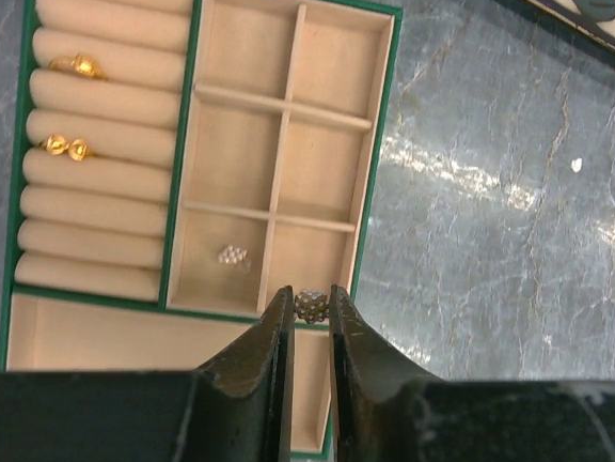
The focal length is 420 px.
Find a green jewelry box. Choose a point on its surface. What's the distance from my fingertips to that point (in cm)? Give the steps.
Where the fingertips would meet: at (313, 297), depth ≈ 14.9 cm
Green jewelry box: at (230, 126), depth ≈ 19.9 cm
Ahead = object depth - fingertip depth = 19.9 - 14.9 = 5.0 cm
Right of the fingertips ≈ -4.0 cm
Down from the fingertips ≈ -7.5 cm
Total distance = √(ahead² + right² + down²) = √(5.0² + (-4.0)² + (-7.5)²) = 9.9 cm
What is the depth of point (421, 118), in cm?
21.3
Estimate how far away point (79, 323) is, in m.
0.20
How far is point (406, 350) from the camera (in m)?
0.23
